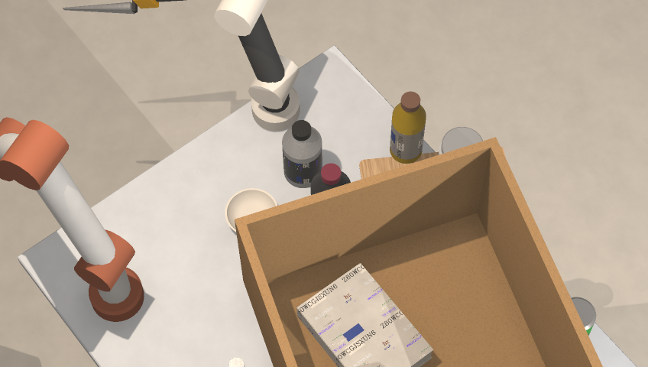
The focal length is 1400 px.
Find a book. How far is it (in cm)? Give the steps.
Position in the image: (362, 325)
Endpoints: (332, 359), (396, 306)
Apparent size = sqrt((396 - 332)^2 + (359 - 306)^2) = 83 px
Real size: about 12.6 cm
Depth = focal length * real size / apparent size = 1400 * 12.6 / 83 = 212.5 cm
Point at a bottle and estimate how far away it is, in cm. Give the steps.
Position in the image: (407, 129)
Endpoints: (391, 126), (424, 129)
Apparent size = sqrt((424 - 391)^2 + (129 - 126)^2) = 33 px
Real size: about 5.2 cm
Depth = focal length * real size / apparent size = 1400 * 5.2 / 33 = 220.6 cm
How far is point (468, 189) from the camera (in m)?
2.140
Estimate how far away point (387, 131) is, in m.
2.304
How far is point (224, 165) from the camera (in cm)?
227.7
